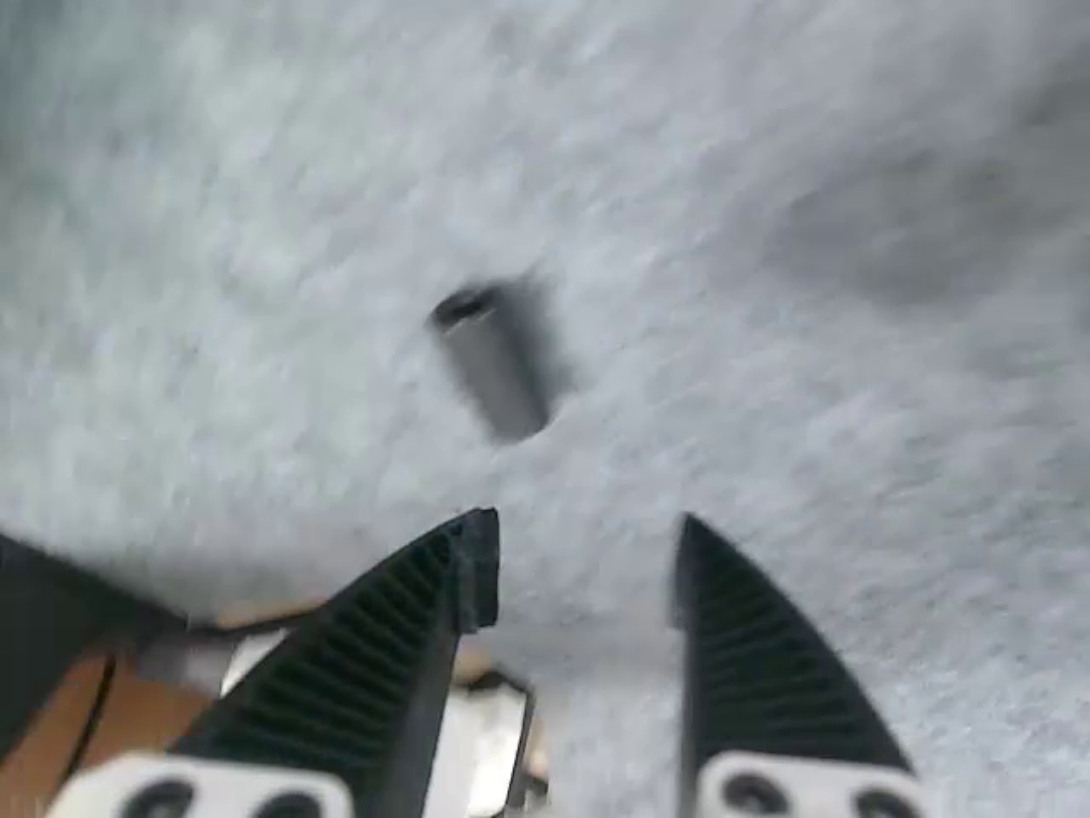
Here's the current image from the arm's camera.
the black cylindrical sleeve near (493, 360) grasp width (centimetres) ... 1.6
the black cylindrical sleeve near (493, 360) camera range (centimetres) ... 16.9
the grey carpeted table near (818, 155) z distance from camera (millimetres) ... 154
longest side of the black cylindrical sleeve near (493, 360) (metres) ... 0.037
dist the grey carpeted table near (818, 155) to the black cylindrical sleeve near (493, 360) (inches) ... 3.1
